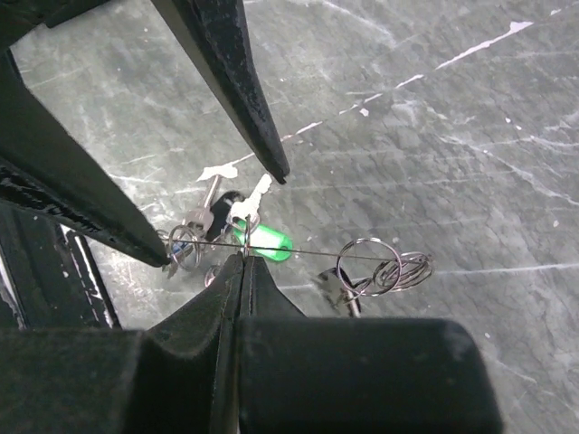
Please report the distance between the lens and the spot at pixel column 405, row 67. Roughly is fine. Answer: Relative to the camera, the spot at pixel column 405, row 67 sits at a depth of 348 millimetres.
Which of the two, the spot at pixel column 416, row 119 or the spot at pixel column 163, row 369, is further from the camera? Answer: Depth comparison of the spot at pixel column 416, row 119 and the spot at pixel column 163, row 369: the farther is the spot at pixel column 416, row 119.
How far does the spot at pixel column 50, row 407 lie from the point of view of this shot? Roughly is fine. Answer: Along the camera's viewing axis, the spot at pixel column 50, row 407 is 29 millimetres out.
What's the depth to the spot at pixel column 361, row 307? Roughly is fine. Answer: Measured from the camera, the spot at pixel column 361, row 307 is 308 millimetres away.
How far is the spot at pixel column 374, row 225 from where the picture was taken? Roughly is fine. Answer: The distance from the camera to the spot at pixel column 374, row 225 is 321 millimetres.
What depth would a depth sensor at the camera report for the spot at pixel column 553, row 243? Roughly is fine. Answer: From where the picture was taken, the spot at pixel column 553, row 243 is about 326 millimetres away.
